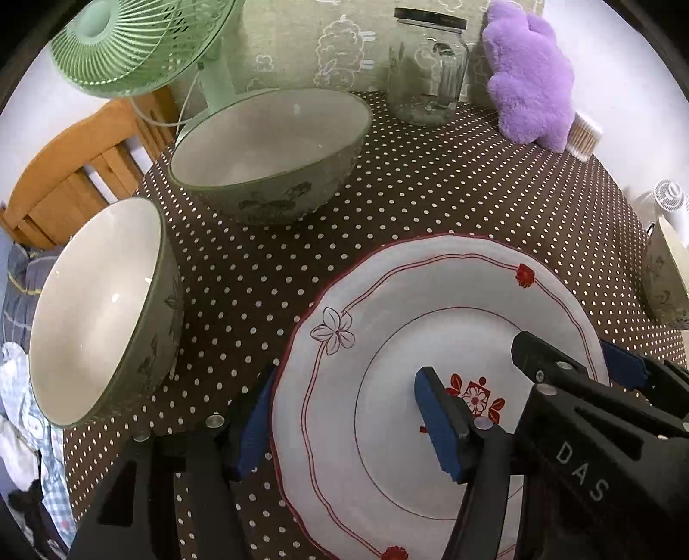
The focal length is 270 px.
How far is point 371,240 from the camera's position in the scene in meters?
0.168

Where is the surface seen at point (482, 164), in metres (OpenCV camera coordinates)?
(0.132, -0.132, 0.209)

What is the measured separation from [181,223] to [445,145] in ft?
0.847

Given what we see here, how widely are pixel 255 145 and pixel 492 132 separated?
280mm

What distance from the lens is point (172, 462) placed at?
58 mm

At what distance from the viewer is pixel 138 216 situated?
102 millimetres

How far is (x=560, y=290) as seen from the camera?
0.369ft

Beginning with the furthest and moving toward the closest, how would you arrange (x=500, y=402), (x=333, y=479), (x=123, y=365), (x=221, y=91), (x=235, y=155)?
(x=221, y=91) → (x=235, y=155) → (x=500, y=402) → (x=333, y=479) → (x=123, y=365)

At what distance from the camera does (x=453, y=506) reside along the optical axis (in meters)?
0.092

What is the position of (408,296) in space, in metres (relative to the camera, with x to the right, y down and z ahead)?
(0.030, -0.002, 0.126)

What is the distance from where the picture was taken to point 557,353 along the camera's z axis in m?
0.084

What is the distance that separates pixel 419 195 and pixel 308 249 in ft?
0.313

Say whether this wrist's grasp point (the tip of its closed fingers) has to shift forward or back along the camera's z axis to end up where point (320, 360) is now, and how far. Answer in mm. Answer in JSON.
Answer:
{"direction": "back", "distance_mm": 22}

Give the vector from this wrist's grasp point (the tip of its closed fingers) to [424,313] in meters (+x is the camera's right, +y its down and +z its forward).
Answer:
(0.040, -0.028, 0.000)

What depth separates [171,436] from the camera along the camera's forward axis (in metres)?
0.065

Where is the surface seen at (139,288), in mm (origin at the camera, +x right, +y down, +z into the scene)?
(-123, -7, 121)

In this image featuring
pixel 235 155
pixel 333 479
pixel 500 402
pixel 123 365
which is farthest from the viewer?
pixel 235 155

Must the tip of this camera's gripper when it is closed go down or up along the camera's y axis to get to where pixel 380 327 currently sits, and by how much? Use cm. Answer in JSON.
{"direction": "up", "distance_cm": 2.2}

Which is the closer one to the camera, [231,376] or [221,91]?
[231,376]

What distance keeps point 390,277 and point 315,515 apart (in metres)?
0.109

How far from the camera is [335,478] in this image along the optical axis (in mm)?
91

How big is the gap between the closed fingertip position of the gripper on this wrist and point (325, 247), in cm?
7.9

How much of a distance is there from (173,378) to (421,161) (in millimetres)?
254

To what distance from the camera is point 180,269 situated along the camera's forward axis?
16.5 cm

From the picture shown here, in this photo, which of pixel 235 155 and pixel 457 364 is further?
pixel 235 155

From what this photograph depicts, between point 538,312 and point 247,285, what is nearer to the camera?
point 538,312

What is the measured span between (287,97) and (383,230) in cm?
12.7
